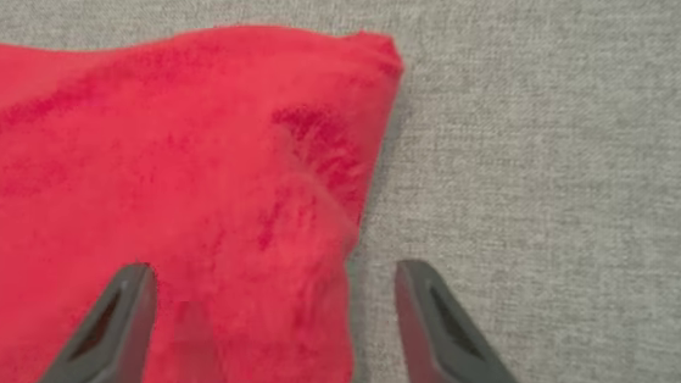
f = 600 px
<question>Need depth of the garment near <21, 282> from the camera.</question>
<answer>15.1 centimeters</answer>
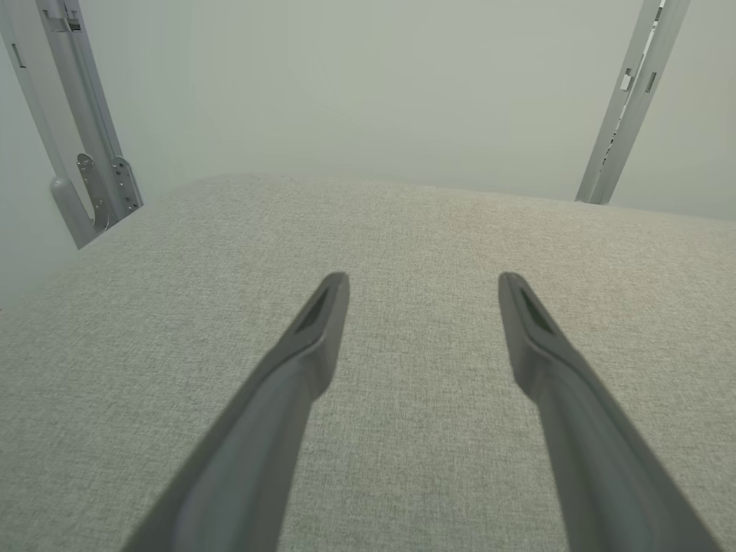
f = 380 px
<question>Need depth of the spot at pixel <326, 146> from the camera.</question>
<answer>77.1 centimeters</answer>
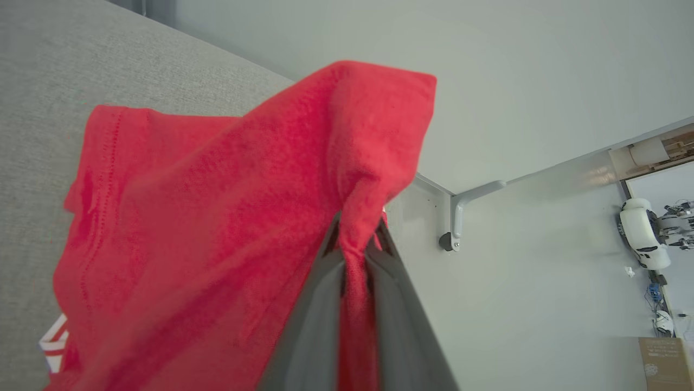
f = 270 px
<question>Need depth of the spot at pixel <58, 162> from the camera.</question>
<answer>16.9 centimeters</answer>
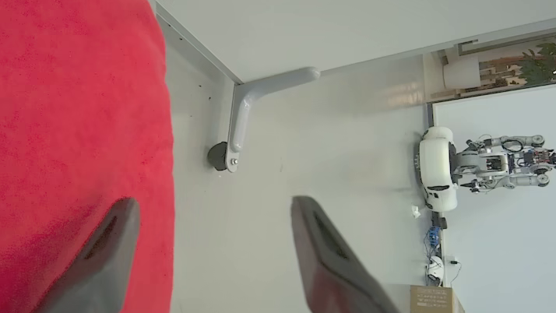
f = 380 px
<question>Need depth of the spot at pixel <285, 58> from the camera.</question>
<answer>79.3 centimeters</answer>
